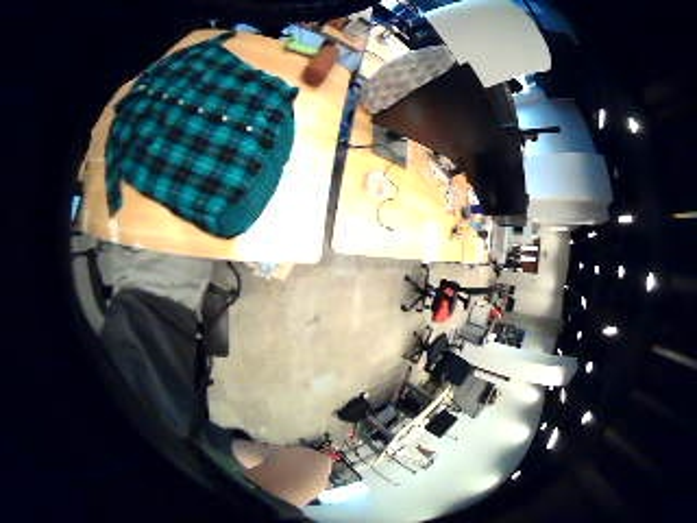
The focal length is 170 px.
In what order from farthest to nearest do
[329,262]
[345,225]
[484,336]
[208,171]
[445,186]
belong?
[484,336] → [329,262] → [445,186] → [345,225] → [208,171]

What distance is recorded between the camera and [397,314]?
1.988 meters

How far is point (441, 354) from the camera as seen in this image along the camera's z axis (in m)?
2.213

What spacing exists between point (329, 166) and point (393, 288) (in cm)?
174.0

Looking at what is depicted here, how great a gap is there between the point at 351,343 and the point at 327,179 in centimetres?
173.7

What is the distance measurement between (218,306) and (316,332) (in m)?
1.184

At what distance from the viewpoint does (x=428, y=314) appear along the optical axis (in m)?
2.395

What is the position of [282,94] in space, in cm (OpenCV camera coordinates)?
(-18.4, -37.8, 33.3)

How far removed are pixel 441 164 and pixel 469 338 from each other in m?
5.255

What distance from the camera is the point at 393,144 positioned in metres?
0.694

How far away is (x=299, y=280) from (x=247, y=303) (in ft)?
1.511

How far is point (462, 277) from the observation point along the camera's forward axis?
11.066 ft

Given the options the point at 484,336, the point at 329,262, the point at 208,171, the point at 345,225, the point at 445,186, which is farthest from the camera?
the point at 484,336

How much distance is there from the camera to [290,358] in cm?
127.5

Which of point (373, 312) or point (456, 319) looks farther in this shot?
point (456, 319)

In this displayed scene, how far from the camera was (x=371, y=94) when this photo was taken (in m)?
0.508

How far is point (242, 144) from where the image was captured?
12.66 inches

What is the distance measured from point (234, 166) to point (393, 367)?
2.819m

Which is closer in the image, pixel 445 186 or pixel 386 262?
pixel 445 186

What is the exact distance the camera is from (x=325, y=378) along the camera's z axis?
4.806 ft

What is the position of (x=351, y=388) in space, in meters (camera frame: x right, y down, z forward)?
(-0.002, 1.906, 1.661)

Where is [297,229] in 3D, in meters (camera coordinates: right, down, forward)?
(-0.145, -0.022, 0.434)

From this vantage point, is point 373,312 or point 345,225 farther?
point 373,312
